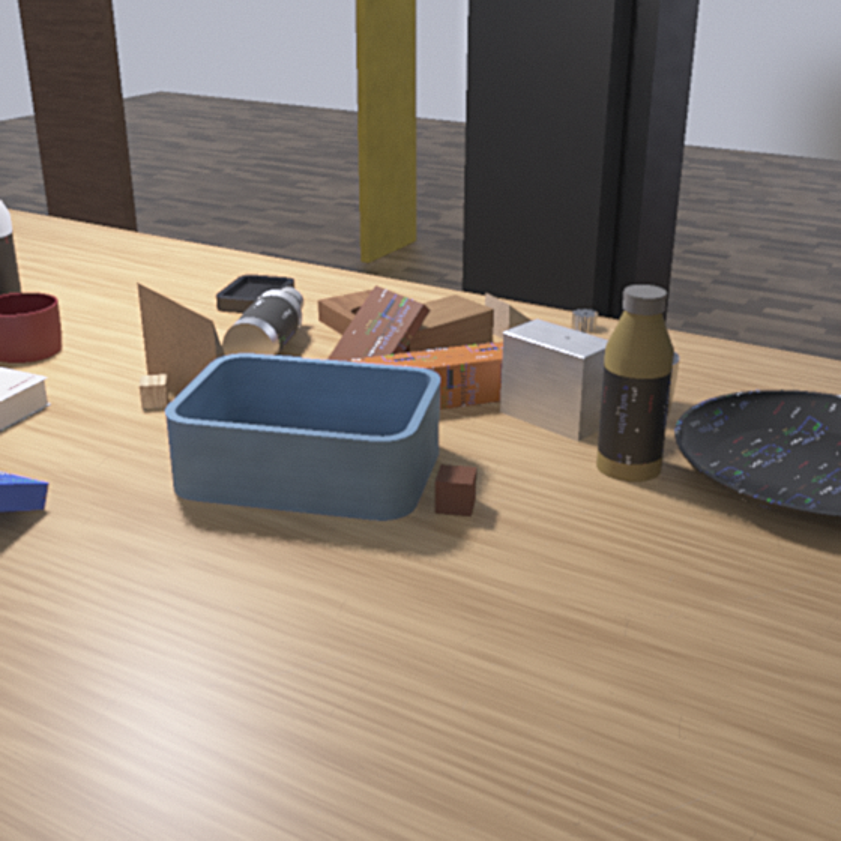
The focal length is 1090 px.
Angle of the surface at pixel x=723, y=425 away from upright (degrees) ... 58
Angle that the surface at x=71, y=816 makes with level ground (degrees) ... 0
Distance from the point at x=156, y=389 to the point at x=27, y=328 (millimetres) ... 179
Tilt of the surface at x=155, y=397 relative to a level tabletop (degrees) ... 90
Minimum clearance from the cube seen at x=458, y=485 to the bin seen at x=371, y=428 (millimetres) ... 14
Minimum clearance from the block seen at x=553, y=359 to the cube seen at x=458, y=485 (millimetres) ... 131
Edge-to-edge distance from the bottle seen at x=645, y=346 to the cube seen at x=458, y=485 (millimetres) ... 108
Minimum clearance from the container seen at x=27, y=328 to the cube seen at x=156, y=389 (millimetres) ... 149
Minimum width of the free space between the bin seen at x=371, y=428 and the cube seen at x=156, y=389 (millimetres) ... 71
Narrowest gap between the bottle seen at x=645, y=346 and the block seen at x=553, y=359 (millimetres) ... 31
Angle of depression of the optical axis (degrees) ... 25
